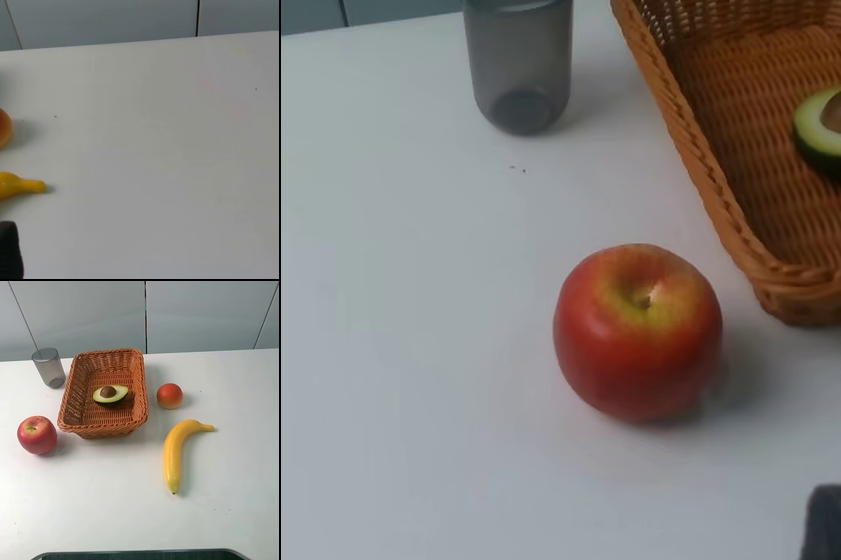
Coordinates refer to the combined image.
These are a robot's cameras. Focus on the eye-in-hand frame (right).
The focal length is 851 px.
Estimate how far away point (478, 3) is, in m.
0.52
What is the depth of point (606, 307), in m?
0.40
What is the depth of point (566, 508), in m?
0.41
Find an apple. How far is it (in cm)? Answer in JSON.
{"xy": [637, 332], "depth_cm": 39.0}
